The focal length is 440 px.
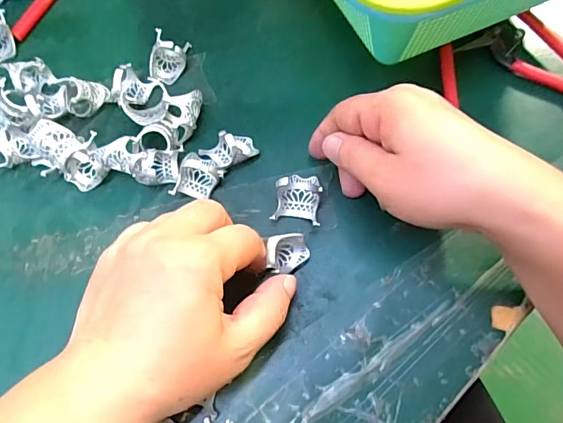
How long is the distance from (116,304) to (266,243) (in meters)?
0.087

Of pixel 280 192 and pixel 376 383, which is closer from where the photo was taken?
pixel 376 383

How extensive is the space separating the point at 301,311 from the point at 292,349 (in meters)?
0.022

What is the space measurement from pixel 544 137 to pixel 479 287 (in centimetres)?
11.2

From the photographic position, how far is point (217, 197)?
28.5 centimetres

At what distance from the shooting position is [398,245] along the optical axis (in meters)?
0.268

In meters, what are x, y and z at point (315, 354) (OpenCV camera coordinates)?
(0.019, 0.081, 0.249)

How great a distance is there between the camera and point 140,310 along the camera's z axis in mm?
184

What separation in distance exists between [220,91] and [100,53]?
3.91 inches

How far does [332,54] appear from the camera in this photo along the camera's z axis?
315 millimetres

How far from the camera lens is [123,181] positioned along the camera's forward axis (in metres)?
0.292

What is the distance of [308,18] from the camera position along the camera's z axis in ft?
1.074

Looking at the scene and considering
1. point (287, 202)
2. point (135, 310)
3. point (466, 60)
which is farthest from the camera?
point (466, 60)

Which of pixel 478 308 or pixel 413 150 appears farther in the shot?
pixel 478 308

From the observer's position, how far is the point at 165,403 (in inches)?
7.19

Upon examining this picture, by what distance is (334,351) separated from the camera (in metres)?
0.249

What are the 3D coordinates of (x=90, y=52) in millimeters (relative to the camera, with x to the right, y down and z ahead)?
(-142, -118, 329)

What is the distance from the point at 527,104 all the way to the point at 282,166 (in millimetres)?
170

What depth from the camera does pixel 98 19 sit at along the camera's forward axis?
0.338 meters

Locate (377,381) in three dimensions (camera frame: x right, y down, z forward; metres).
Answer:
(0.053, 0.094, 0.243)

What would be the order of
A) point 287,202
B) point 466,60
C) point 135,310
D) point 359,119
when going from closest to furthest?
point 135,310, point 359,119, point 287,202, point 466,60

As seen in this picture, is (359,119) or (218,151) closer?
(359,119)

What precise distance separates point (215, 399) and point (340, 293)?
9.1cm
